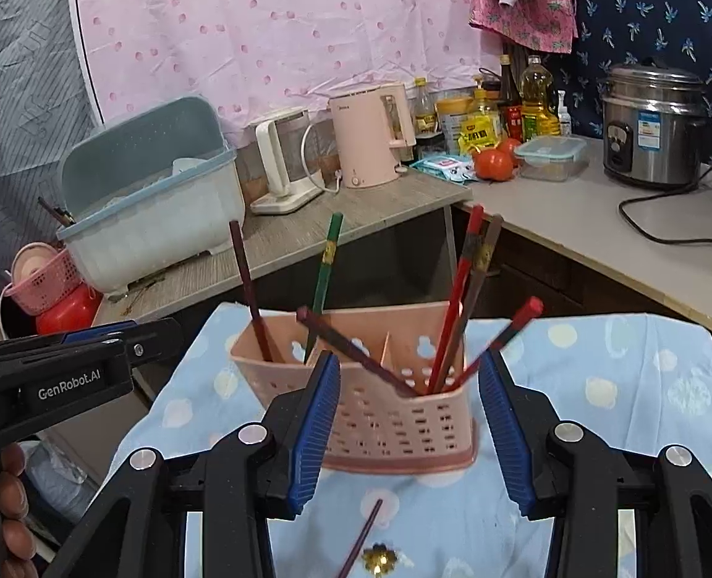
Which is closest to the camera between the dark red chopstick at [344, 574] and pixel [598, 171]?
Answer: Looks like the dark red chopstick at [344, 574].
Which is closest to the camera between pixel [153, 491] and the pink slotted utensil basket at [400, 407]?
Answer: Looks like pixel [153, 491].
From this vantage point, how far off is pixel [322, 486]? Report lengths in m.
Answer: It's 0.335 m away.
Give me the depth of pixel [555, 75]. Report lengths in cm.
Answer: That's 102.1 cm.
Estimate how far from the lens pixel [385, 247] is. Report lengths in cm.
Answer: Somewhere near 115.8 cm.
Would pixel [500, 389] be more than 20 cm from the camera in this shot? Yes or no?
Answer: no
